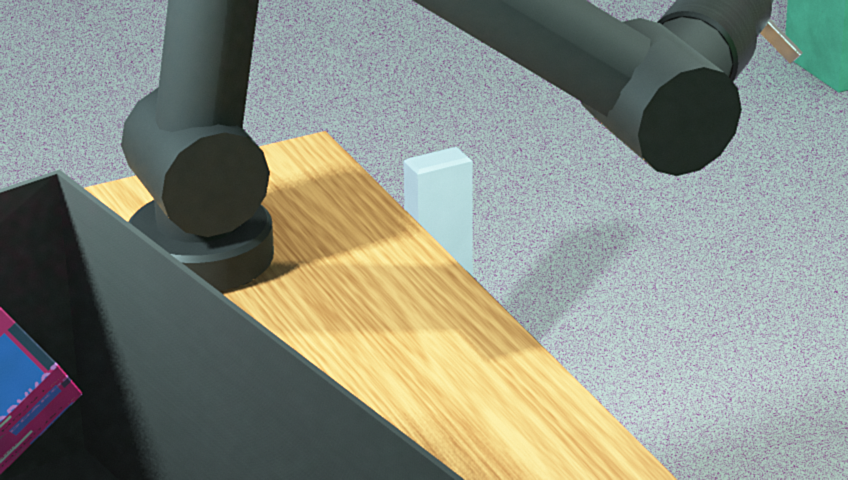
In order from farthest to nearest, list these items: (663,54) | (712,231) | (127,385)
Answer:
(712,231) → (663,54) → (127,385)

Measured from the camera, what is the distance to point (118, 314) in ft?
5.21

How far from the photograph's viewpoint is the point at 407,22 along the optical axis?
12.958 feet

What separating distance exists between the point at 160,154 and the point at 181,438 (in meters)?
0.34

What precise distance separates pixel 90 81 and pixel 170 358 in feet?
7.50

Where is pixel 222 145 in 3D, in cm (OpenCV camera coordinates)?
(-15.1, -7.1, 183.9)

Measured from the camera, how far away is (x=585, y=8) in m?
1.80

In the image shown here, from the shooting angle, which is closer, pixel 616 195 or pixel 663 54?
pixel 663 54

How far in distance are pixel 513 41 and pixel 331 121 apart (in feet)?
6.14

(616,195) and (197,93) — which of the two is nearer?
(197,93)

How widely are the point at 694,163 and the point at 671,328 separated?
52.85 inches

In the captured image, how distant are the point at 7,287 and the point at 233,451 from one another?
0.21 m

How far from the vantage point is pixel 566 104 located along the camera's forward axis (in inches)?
145.26

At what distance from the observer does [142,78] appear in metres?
3.79

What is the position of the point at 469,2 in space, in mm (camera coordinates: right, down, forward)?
(33, -172, 1779)

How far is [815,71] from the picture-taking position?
3748 mm

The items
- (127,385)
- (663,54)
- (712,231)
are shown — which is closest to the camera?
(127,385)

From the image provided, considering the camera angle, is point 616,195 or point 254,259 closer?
point 254,259

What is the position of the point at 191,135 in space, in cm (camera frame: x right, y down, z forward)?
(-17.4, -7.8, 183.5)

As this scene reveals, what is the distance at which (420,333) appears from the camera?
183.6 cm

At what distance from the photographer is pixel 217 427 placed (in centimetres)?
151.8

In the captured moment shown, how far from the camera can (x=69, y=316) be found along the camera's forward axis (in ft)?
5.42

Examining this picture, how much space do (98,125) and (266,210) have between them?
175.8 centimetres
